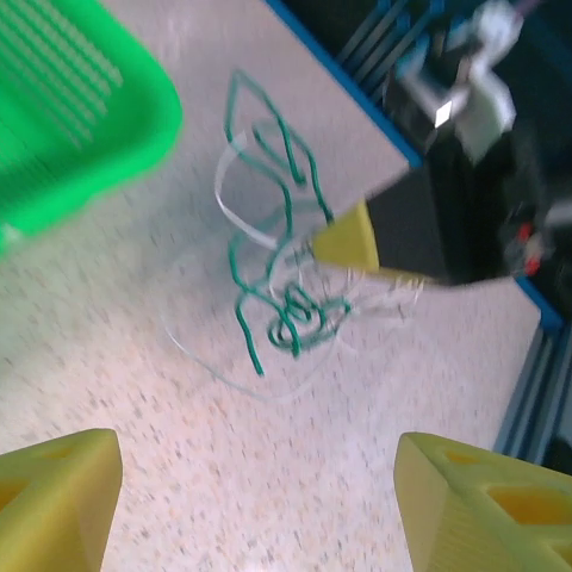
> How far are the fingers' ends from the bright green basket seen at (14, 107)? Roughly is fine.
0.33 meters.
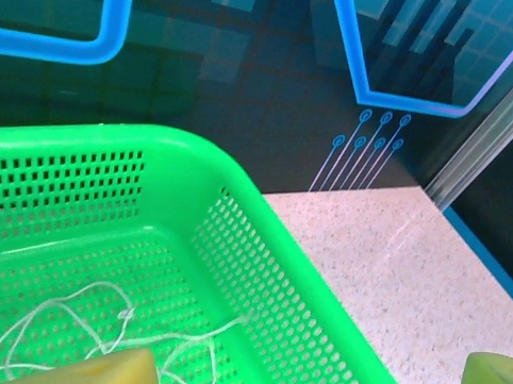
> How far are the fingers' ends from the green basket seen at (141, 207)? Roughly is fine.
0.32 meters.
